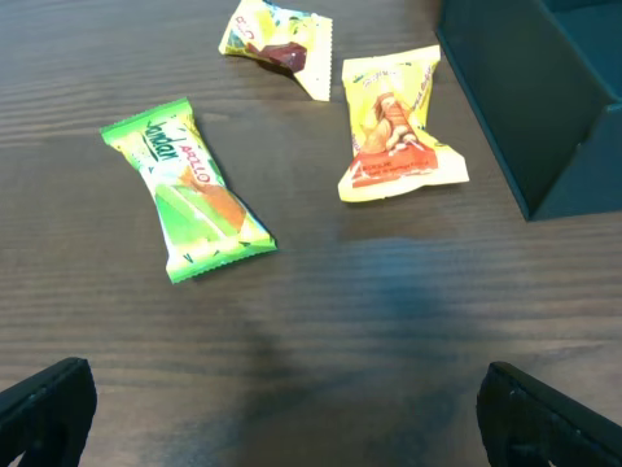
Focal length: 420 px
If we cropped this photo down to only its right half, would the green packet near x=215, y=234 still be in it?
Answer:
No.
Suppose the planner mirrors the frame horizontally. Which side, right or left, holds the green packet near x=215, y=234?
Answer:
Right.
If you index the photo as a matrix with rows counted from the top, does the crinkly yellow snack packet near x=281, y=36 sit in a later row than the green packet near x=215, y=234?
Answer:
No.
